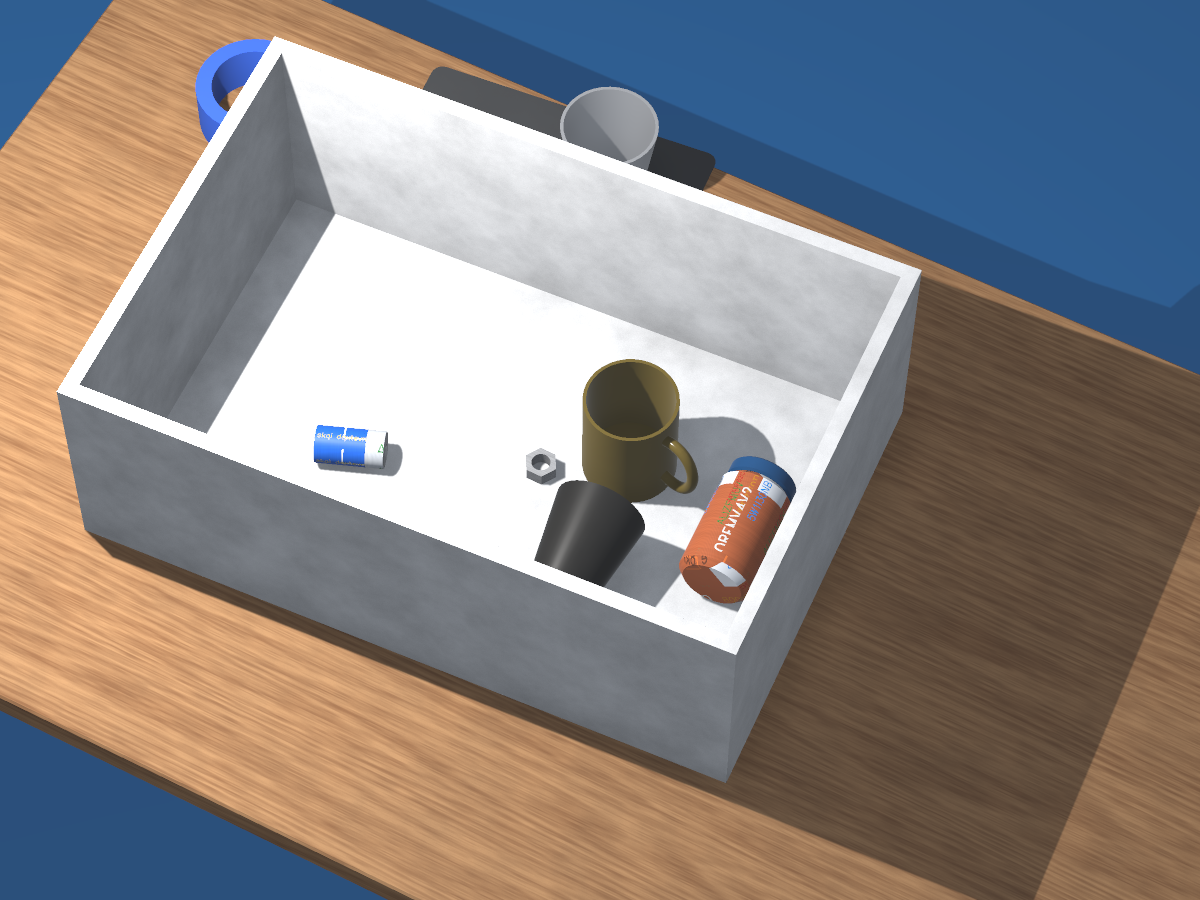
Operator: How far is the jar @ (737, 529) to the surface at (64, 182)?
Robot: distance from the jar @ (737, 529) to the surface at (64, 182) is roughly 0.73 m
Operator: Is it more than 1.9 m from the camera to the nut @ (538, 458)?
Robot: yes
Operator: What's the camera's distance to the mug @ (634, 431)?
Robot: The estimated depth of the mug @ (634, 431) from the camera is 3.42 m.
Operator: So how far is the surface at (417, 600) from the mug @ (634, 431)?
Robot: Measured point to point, the surface at (417, 600) and the mug @ (634, 431) are 0.31 m apart.
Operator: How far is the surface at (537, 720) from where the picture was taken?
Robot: The scene depth at the surface at (537, 720) is 3.28 m.
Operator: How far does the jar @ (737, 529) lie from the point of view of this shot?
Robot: The camera sees the jar @ (737, 529) at a depth of 3.30 m.
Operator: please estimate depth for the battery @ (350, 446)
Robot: The battery @ (350, 446) sits 3.38 m from the camera.
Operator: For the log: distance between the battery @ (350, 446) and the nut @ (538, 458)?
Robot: distance from the battery @ (350, 446) to the nut @ (538, 458) is roughly 0.16 m
